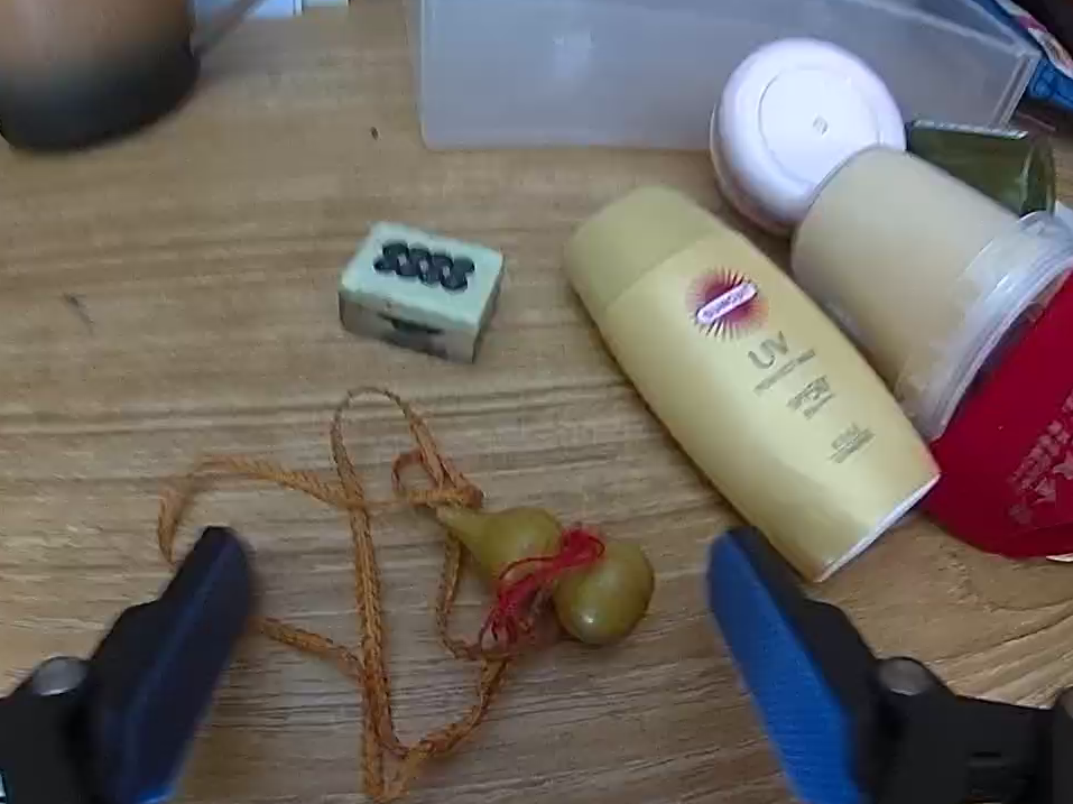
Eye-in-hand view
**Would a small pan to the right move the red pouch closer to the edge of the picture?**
no

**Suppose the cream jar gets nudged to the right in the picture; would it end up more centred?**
no

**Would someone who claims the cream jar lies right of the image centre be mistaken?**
no

